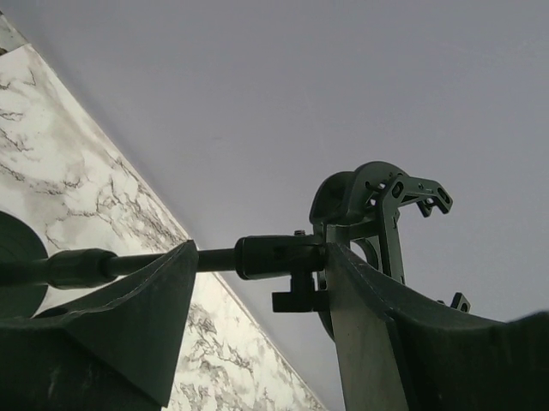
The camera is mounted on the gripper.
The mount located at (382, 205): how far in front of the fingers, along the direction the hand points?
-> 22 mm
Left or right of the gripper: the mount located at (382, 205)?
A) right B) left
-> A)
